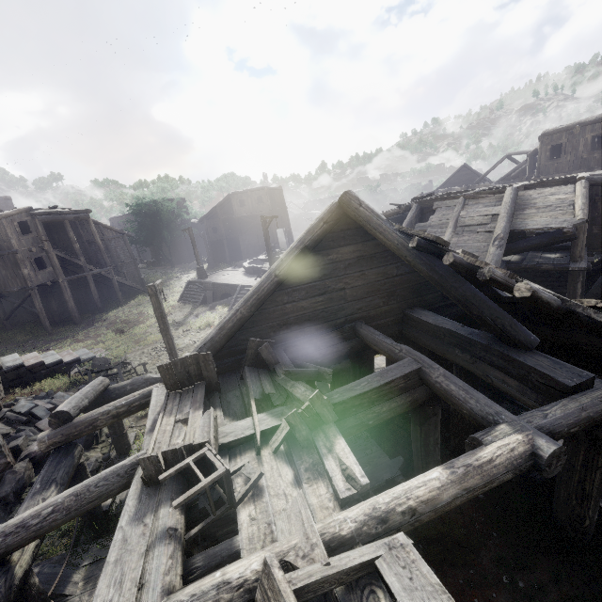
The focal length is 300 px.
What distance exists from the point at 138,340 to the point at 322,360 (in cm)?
1633

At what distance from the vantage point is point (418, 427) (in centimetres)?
600

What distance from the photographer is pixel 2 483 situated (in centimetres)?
784

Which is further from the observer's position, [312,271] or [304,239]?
[312,271]

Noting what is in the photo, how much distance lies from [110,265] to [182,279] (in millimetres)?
8681

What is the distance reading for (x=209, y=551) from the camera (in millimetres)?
3195

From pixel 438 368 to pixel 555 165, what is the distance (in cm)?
2424

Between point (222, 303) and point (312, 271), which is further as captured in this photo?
point (222, 303)

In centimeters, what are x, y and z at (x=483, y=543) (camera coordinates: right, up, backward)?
(347, -460, -571)

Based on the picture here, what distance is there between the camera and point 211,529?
20.8 feet

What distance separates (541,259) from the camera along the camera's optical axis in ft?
43.2

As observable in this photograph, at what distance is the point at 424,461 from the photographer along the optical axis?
623 cm

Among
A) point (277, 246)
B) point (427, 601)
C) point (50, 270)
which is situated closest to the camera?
point (427, 601)

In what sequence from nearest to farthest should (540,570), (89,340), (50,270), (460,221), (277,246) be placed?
(540,570) < (460,221) < (89,340) < (50,270) < (277,246)

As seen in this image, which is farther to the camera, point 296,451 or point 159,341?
point 159,341

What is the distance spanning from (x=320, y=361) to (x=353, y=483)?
413cm

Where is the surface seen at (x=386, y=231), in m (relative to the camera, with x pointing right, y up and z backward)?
(1.77, 1.44, -6.26)

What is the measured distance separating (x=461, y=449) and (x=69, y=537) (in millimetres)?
9736

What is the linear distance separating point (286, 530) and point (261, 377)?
3.06 metres

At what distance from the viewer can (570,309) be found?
442cm

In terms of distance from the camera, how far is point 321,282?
23.9 feet

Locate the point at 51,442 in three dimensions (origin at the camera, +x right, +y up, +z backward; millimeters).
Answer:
(-4910, -2783, -5918)

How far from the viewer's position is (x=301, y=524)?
313 cm
